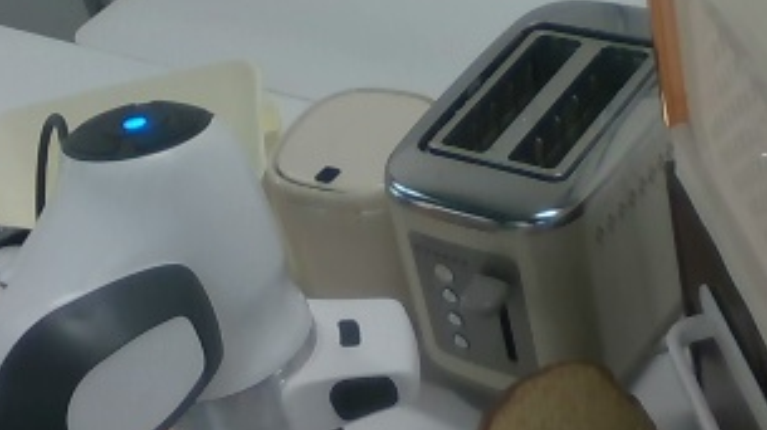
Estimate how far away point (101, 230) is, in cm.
65.5
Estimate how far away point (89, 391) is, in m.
0.631
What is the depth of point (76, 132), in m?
0.693
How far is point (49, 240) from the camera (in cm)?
65.7
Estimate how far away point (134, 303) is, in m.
0.648
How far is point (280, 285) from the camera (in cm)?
72.0
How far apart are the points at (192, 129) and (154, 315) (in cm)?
8.4
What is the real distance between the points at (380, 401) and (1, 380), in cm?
19.5
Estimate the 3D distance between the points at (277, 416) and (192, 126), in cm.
15.0
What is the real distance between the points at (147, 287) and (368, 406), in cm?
14.3
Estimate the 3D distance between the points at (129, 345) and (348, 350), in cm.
13.8
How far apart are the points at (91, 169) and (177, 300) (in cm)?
6.8
